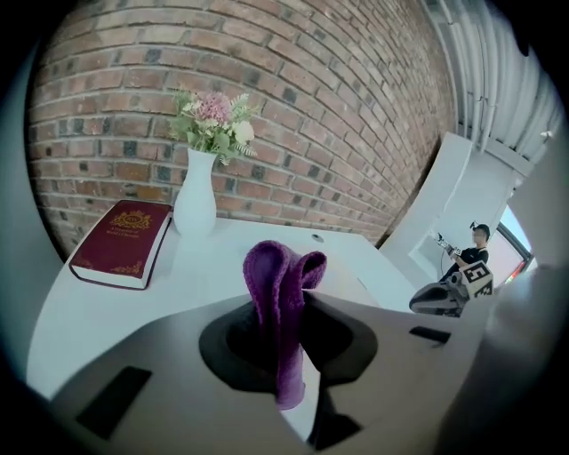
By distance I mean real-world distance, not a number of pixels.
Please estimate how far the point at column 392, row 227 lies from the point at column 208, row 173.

168.1 cm.

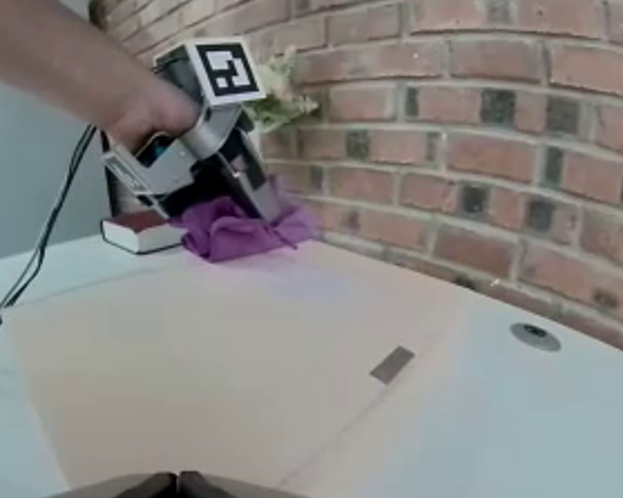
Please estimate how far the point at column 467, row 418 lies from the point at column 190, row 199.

32.6 cm.

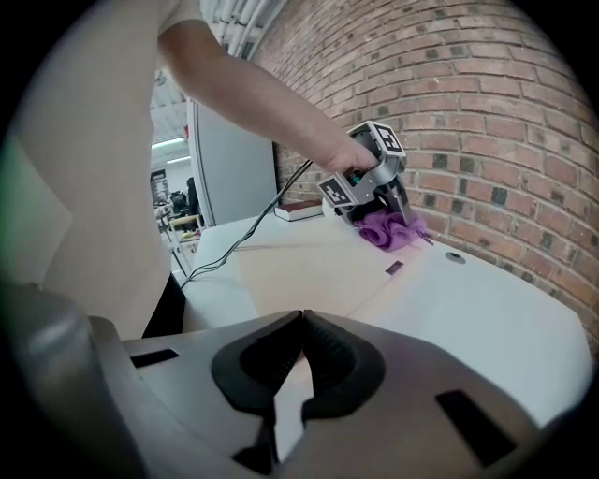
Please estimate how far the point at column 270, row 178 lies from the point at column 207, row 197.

50.5 cm.

